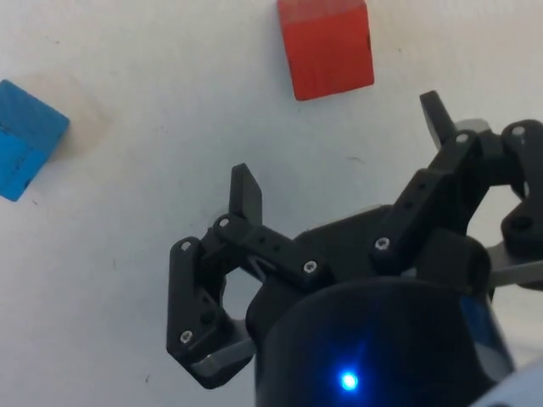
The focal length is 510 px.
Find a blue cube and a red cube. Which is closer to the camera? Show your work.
Blue cube: pixel (32, 127), depth ≈ 34.2 cm
Red cube: pixel (325, 31), depth ≈ 29.1 cm
Compare the depths: 29.1 < 34.2
Closer to the camera: red cube
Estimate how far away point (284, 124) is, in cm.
38.5
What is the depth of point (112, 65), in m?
0.352
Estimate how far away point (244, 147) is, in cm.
39.5
